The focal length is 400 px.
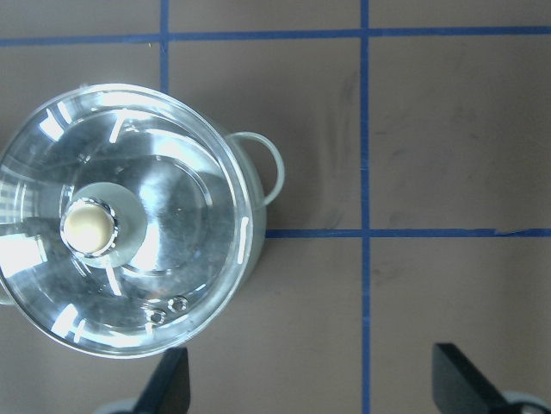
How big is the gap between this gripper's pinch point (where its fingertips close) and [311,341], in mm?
352

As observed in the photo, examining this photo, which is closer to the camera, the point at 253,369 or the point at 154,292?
the point at 154,292

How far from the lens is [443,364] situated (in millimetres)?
135

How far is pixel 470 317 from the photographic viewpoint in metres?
0.486

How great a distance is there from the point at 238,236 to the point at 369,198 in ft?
0.631

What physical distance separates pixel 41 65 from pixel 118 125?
17.7 cm

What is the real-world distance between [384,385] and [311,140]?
315mm

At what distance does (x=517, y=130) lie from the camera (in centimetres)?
47.6

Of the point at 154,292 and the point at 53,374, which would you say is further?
the point at 53,374

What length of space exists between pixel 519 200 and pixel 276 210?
29.4cm

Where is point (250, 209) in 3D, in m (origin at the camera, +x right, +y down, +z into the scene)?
(-0.027, 0.004, 0.367)

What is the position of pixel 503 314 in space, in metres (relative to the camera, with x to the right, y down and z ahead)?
(0.272, 0.134, 0.484)

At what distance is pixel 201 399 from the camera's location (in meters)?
0.499

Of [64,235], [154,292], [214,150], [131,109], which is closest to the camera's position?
[64,235]

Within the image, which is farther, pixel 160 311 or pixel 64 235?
pixel 160 311

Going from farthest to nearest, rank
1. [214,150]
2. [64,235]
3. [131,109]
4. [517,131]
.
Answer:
[517,131], [131,109], [214,150], [64,235]

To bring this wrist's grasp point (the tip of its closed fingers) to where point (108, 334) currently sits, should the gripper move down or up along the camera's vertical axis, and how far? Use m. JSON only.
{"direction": "down", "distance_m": 0.061}

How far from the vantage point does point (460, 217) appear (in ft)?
1.582

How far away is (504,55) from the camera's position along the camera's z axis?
47.4 centimetres

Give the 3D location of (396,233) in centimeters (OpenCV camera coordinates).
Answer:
(14.1, 3.5, 48.5)

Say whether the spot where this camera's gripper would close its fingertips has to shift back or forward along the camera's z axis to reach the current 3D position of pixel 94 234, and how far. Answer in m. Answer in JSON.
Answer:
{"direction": "forward", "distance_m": 0.146}

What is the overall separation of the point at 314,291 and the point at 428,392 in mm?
188

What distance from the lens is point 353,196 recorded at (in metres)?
0.485

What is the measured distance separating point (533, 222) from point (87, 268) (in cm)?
51.7

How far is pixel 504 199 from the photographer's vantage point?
1.574ft

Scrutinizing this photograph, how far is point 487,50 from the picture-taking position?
474 mm

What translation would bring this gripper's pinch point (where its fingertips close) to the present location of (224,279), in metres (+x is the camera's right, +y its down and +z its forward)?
(-0.064, 0.011, 0.214)
